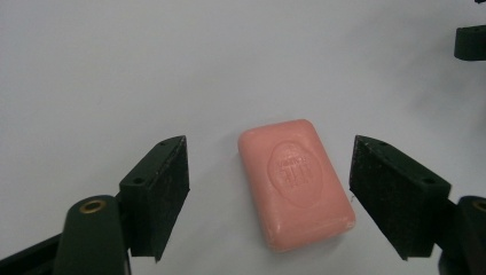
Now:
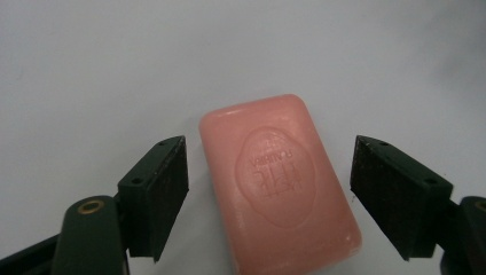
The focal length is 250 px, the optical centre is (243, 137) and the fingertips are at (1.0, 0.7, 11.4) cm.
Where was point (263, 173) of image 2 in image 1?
[287, 171]
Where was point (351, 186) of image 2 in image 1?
[350, 186]
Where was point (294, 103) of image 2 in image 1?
[305, 125]
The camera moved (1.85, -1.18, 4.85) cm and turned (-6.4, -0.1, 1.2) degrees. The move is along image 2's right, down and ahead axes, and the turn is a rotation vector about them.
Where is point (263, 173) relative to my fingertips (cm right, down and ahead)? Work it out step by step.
Same point in image 1: (287, 171)
Lens distortion: small
Without the rotation = (287, 171) rotated by (6.4, 0.1, -1.2) degrees = (287, 142)
Parallax in y = 142 - 173 = -31 px
Pixels from centre = 142 - 137 = 5 px
Depth = (focal length * move down - pixels from centre * move ahead) / parallax = (250 * (-1.18) - 5 * 4.85) / (-31) = (-295 - 24.25) / (-31) = -319.25 / (-31) = 10.3 cm
Right of the camera = (x - centre x) * depth / focal length = (263 - 243) * 10.3 / 250 = 0.8 cm
Down from the camera = (y - centre y) * depth / focal length = (173 - 137) * 10.3 / 250 = 1.5 cm
Offset = (right, down, depth) - fingertips = (0.8, 1.5, 10.3) - (1.0, 0.7, 11.4) = (-0.2, 0.8, -1.1) cm
Between the fingers? yes
